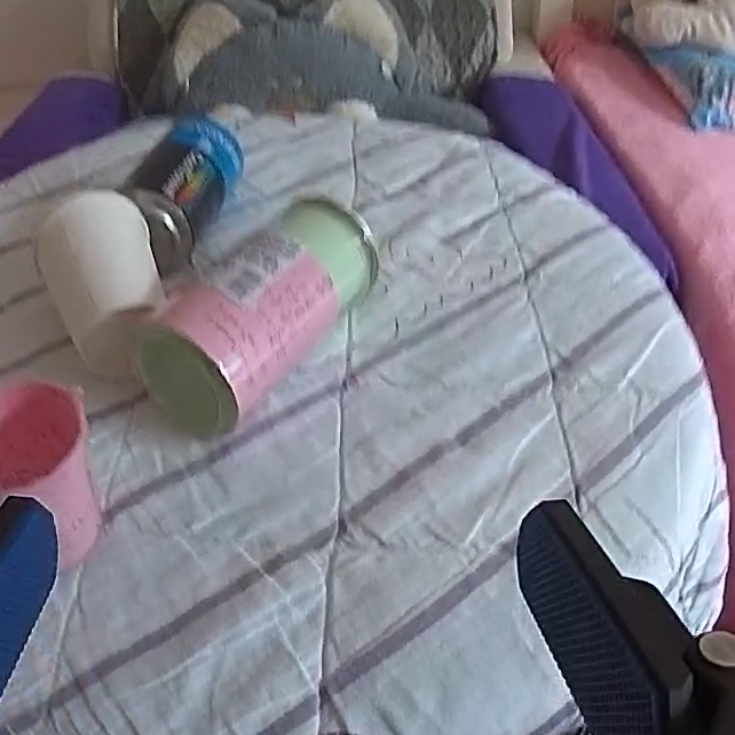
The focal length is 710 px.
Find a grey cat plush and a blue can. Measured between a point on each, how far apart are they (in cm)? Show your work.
Grey cat plush: at (338, 55), depth: about 103.9 cm
Blue can: at (184, 179), depth: about 44.3 cm
Difference in the image plane: about 35.8 cm
Depth difference = 103.9 - 44.3 = 59.6 cm
Distance = sqrt(difference in the image plane^2 + depth difference^2) = sqrt(35.8^2 + 59.6^2) = 69.5 cm
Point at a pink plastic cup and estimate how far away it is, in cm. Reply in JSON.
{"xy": [20, 437], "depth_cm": 27.6}
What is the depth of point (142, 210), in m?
0.424
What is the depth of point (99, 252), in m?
0.375
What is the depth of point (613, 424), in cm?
32.6
